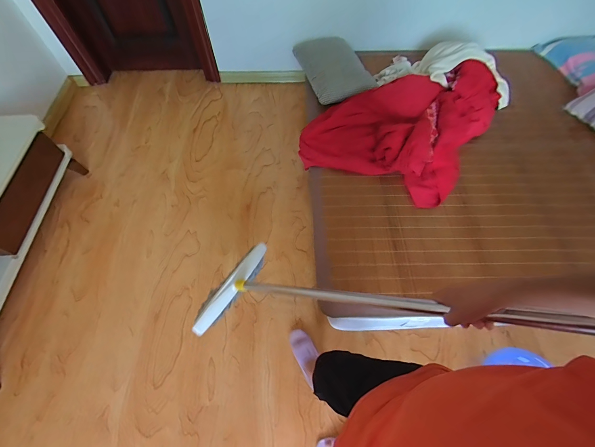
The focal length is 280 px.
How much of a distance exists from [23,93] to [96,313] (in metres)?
1.43

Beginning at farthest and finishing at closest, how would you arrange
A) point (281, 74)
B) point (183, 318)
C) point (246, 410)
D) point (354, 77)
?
point (281, 74)
point (354, 77)
point (183, 318)
point (246, 410)

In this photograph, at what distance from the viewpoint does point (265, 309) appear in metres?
1.33

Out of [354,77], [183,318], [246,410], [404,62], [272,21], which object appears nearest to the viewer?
[246,410]

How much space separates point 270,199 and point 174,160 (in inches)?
26.32

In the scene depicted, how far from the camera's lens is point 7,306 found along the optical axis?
1.27m

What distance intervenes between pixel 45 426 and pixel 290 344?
99.0cm

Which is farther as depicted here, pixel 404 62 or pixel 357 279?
pixel 404 62

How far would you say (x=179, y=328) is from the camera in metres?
1.27

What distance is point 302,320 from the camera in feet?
4.18

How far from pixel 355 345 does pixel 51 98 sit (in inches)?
94.84

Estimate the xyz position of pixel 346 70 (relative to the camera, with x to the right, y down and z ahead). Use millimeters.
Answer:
(263, -817, 1504)

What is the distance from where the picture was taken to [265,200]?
1592mm

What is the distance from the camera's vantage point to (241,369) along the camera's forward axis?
118.2cm

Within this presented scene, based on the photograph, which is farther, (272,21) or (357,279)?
(272,21)

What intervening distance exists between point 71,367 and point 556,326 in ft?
5.31

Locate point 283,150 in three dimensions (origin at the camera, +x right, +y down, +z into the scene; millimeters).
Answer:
(-89, -453, 1753)

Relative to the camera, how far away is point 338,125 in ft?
4.63

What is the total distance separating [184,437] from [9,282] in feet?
3.23

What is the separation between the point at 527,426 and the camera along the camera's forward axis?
192 mm

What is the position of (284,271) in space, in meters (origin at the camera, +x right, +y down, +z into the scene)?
(-0.063, 0.237, 1.392)

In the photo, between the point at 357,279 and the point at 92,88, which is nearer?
the point at 357,279

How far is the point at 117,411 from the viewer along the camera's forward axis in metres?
1.11
